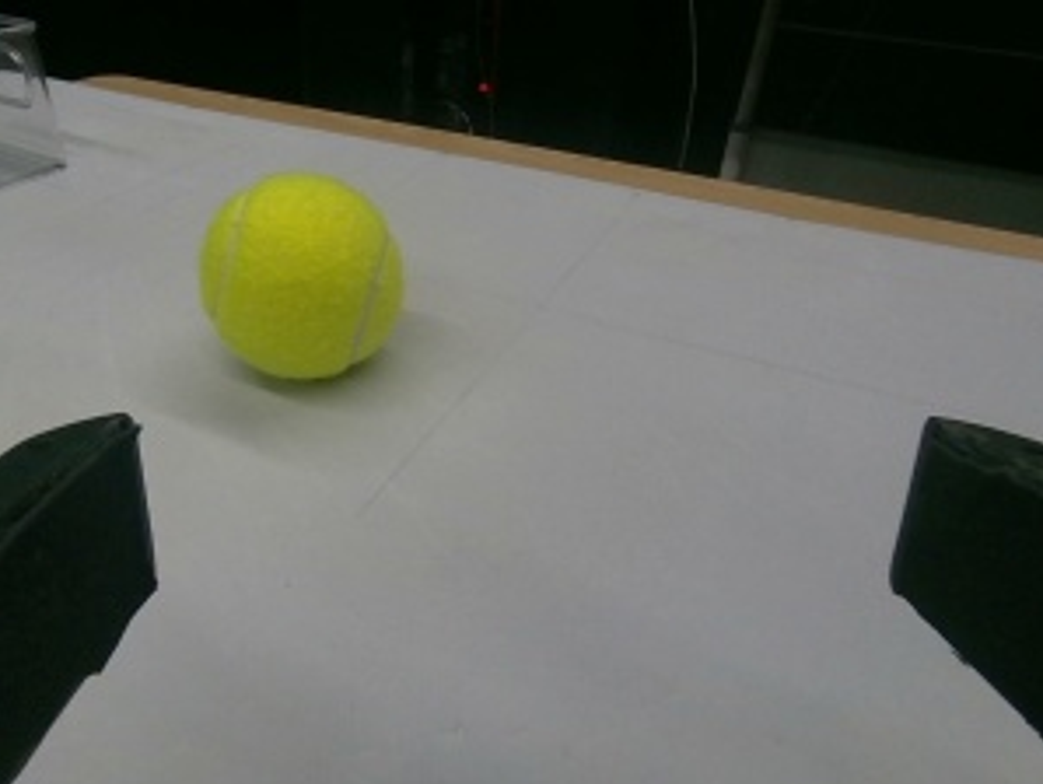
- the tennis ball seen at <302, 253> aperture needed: 0.060m
